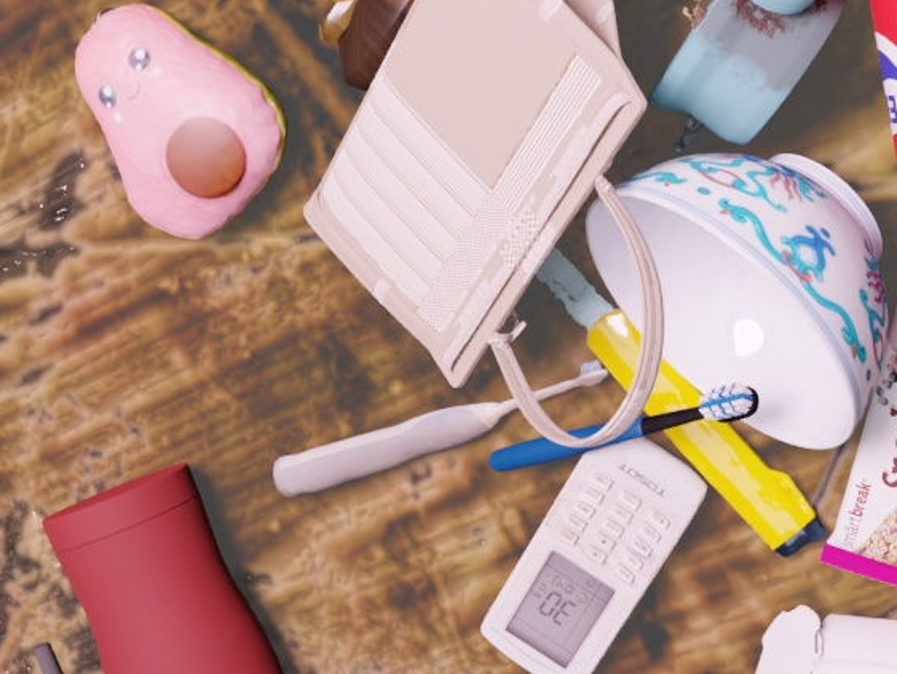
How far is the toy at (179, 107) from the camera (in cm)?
69.8
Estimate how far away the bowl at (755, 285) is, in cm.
62.1
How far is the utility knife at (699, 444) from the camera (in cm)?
68.8
